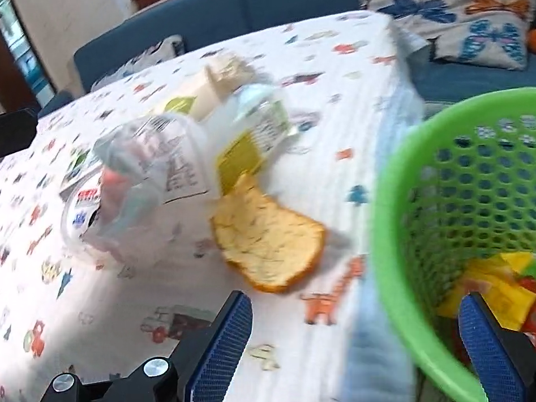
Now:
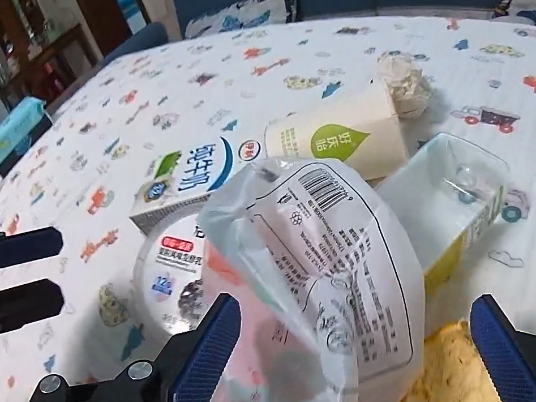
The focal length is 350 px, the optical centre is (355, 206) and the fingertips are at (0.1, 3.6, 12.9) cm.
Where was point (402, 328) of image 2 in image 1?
[199, 173]
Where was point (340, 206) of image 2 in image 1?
[168, 127]
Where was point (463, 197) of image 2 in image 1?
[250, 112]
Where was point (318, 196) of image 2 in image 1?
[157, 125]
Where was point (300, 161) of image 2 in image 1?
[151, 116]
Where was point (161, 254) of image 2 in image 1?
[77, 202]
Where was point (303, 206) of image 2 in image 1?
[150, 133]
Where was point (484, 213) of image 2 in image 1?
[267, 119]
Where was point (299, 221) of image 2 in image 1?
[147, 140]
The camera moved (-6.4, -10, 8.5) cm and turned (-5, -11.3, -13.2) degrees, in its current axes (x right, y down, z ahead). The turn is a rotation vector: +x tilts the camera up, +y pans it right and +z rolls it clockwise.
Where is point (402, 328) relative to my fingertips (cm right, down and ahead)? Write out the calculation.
Match in image 1: (199, 173)
Lens distortion: noticeable, but triangulation still works here
Corrected for the turn = (199, 173) rotated by (5, 11.3, 13.2) degrees = (288, 119)
Parallax in y = 119 - 328 = -209 px
Pixels from centre = 119 - 206 = -87 px
Depth = (focal length * move down - pixels from centre * move ahead) / parallax = (350 * (-10) - (-87) * 8.5) / (-209) = (-3500 - (-739.5)) / (-209) = -2760.5 / (-209) = 13.2 cm
Right of the camera ~ 1.9 cm
Down from the camera ~ 4.9 cm
From the fingertips = (right, down, depth) - fingertips = (1.9, 4.9, 13.2) - (0.1, 3.6, 12.9) = (1.8, 1.3, 0.3) cm
Would closing now pinch that exact spot? maybe
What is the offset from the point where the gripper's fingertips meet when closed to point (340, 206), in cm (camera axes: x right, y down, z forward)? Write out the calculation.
Match in image 1: (168, 127)
Lens distortion: too large to triangulate
Depth ~ 14.9 cm
Right of the camera = (x - centre x) * depth / focal length = (340 - 355) * 14.9 / 350 = -0.6 cm
Down from the camera = (y - centre y) * depth / focal length = (206 - 206) * 14.9 / 350 = 0.0 cm
From the fingertips = (right, down, depth) - fingertips = (-0.6, 0.0, 14.9) - (0.1, 3.6, 12.9) = (-0.7, -3.6, 2.0) cm
Would closing now pinch that exact spot? no
